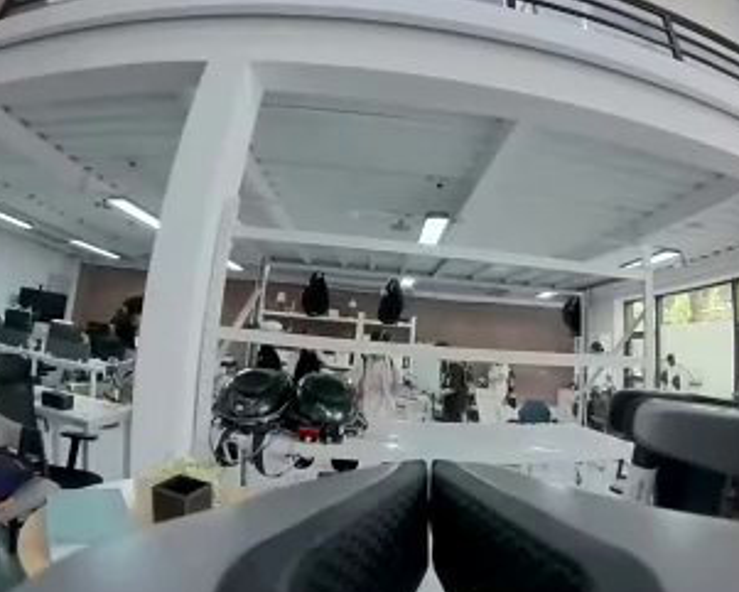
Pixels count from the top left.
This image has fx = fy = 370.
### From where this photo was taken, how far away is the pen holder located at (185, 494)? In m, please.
The camera is 0.723 m from the pen holder located at (185, 494).

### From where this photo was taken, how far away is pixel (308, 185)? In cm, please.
350.1 cm from the camera.

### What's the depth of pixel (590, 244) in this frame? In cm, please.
Looks like 398.4 cm.

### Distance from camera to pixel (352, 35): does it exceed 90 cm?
Yes.

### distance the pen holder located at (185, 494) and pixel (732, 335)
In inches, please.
approx 236.6 in

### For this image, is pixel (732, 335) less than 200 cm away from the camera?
No.

